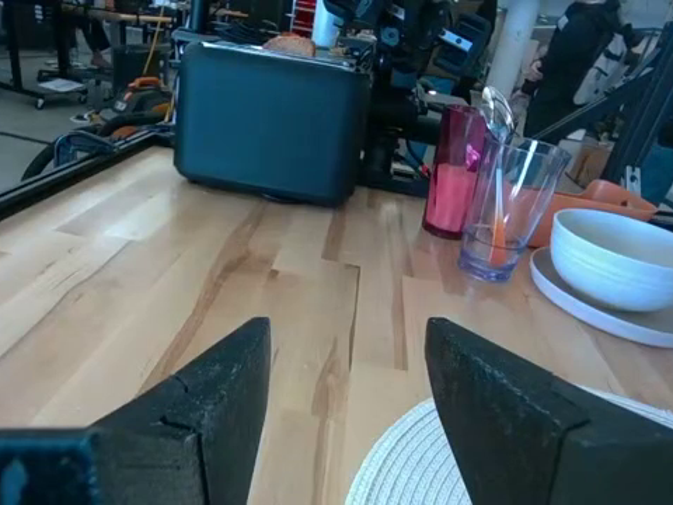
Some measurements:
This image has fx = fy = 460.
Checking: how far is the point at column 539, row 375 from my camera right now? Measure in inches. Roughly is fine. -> 3 inches
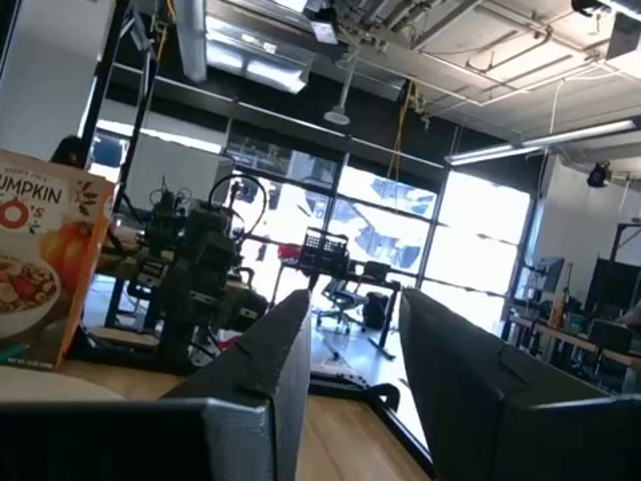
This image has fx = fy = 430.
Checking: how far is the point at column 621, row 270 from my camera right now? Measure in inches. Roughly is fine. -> 145 inches
